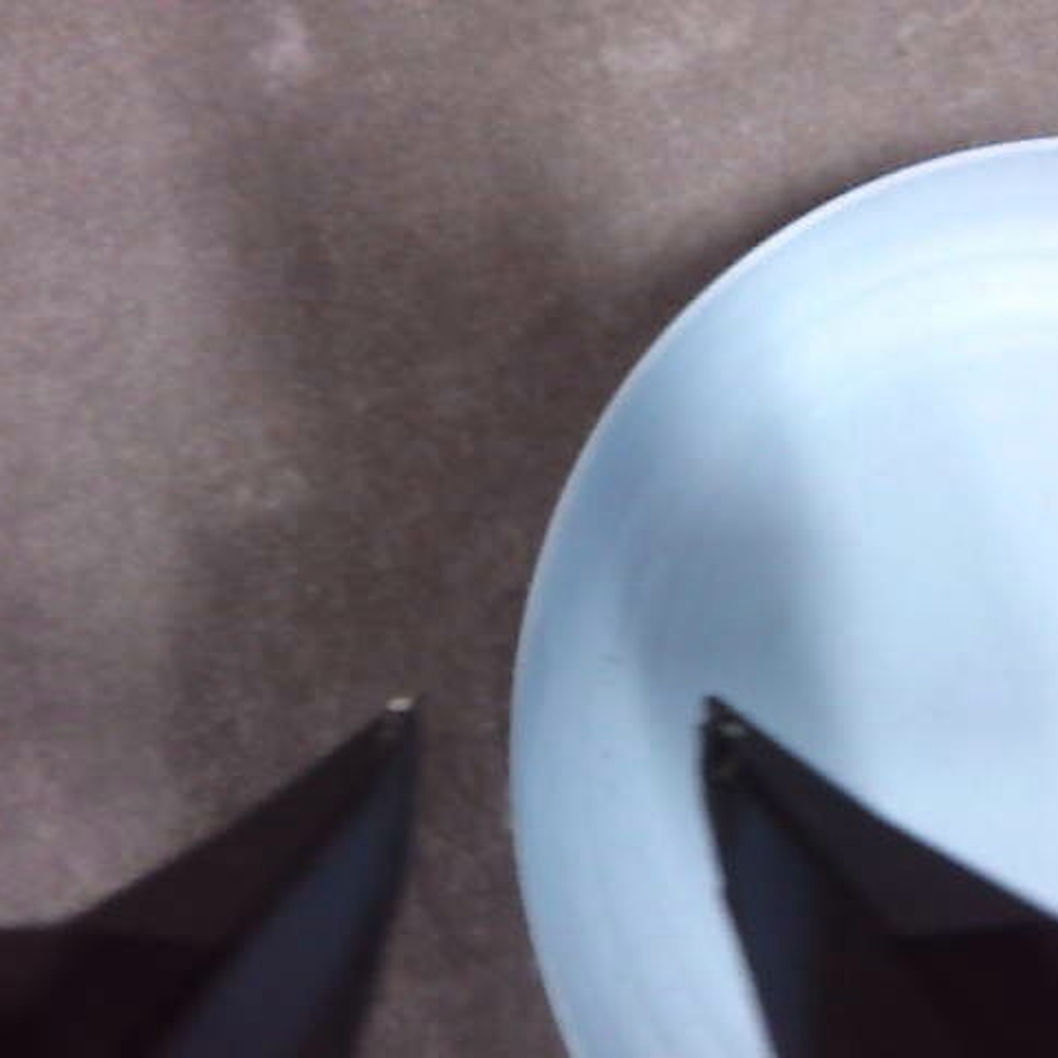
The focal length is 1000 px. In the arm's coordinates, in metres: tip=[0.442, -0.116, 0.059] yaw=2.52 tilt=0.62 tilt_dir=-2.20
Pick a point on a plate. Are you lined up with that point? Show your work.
Plate: pixel (909, 501)
Spot straight below the gripper: (560, 747)
Offset right in the image ~ 0.065 m
Offset up in the image ~ 0.044 m
Image right, in the arm's axes = (cos(yaw), sin(yaw)) = (cos(2.52), sin(2.52)) = (-0.813, 0.582)
Image up, in the arm's axes = (-sin(yaw), cos(yaw)) = (-0.582, -0.813)
Move = offset right * image right + offset up * image up = 0.065 * (-0.813, 0.582) + 0.044 * (-0.582, -0.813) = (-0.078, 0.002) m
New position = tip + move = (0.442, -0.116) + (-0.078, 0.002) = (0.364, -0.114) m
Length of the move = sqrt((-0.078)**2 + 0.002**2) = 0.078 m
Lined up (within 0.02 m)? 0.078 >= 0.02, so no
